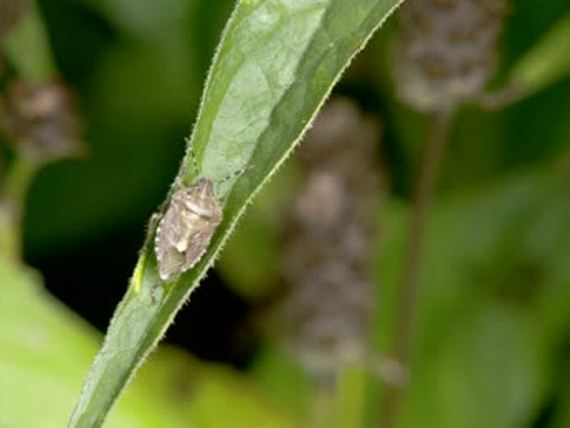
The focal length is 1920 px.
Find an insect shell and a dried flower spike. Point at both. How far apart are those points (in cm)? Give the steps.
Insect shell: pixel (187, 228), depth ≈ 17.9 cm
Dried flower spike: pixel (331, 242), depth ≈ 24.0 cm
Gap in the image plane ≈ 1.3 cm
Depth gap = 24.0 − 17.9 = 6.1 cm
Total distance = √(gap in the image plane² + depth gap²) = √(1.3² + 6.1²) = 6.2 cm
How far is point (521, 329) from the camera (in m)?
0.271
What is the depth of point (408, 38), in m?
0.222
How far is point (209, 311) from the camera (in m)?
0.288
